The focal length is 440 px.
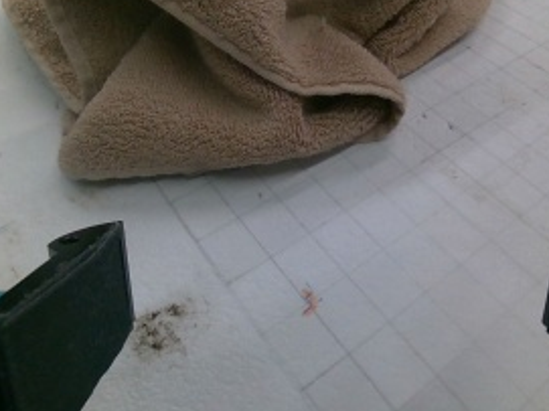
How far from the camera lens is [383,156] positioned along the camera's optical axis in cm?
20.5

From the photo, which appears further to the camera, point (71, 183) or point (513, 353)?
point (71, 183)

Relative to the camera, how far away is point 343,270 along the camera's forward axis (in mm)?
169

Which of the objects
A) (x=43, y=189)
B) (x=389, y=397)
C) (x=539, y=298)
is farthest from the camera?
(x=43, y=189)

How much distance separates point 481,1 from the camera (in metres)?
0.254

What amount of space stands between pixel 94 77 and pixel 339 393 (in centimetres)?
16.2

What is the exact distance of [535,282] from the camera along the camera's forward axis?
0.165 m

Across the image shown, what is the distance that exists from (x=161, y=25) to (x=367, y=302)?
0.460 feet

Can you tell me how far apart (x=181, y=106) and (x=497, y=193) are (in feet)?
0.464

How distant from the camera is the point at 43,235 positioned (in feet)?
0.590

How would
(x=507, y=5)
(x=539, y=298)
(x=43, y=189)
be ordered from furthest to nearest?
1. (x=507, y=5)
2. (x=43, y=189)
3. (x=539, y=298)

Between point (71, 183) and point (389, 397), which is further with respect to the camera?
point (71, 183)

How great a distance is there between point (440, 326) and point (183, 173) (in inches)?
4.76

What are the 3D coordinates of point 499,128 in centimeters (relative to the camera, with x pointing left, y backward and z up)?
(-11.3, -21.7, 3.9)

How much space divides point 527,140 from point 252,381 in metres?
0.174

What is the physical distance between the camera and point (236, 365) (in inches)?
5.82

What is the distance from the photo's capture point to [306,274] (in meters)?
0.168

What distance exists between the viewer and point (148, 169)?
185 mm

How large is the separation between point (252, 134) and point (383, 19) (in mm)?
99

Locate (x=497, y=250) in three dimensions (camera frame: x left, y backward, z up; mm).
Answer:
(-91, -174, -18)

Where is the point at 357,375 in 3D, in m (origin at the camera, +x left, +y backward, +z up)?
(-0.028, -0.145, -0.057)

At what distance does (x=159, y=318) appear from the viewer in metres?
0.158
